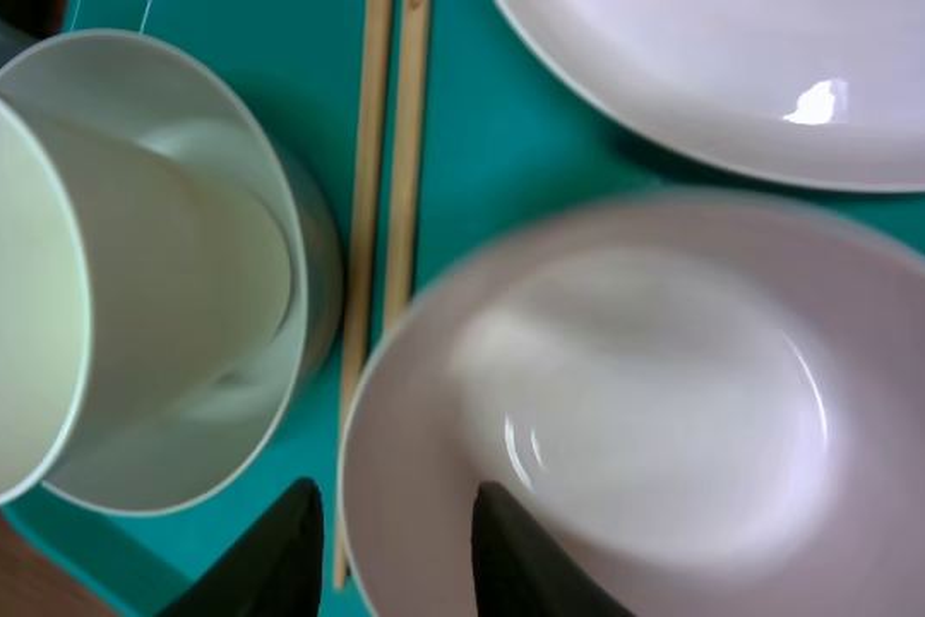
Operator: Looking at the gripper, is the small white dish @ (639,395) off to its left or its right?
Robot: Right.
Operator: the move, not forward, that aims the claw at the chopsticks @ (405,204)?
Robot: 0.003 m to the right / 0.032 m up.
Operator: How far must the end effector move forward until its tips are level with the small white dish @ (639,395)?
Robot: 0.042 m.
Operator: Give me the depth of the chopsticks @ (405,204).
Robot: 0.155 m.
